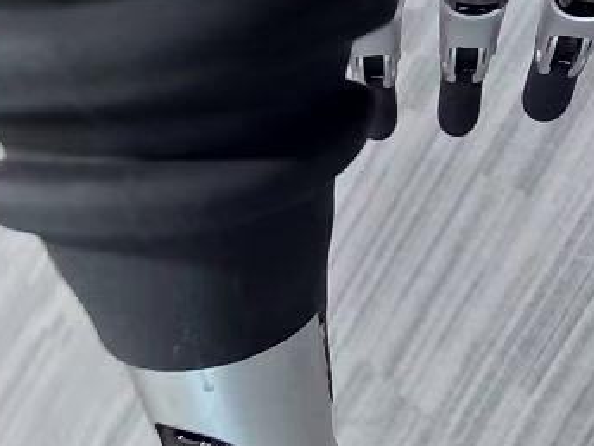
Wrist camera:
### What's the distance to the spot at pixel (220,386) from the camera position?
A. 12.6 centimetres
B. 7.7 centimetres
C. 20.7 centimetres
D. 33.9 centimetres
B.

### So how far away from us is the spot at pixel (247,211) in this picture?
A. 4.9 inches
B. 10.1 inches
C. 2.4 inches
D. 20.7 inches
C.

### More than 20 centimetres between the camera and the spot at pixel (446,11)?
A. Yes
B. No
B.

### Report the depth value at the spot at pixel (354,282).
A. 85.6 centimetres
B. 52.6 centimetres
A.

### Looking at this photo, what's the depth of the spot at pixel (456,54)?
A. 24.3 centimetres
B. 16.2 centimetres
B.

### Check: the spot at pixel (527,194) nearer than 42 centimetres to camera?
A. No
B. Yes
A.

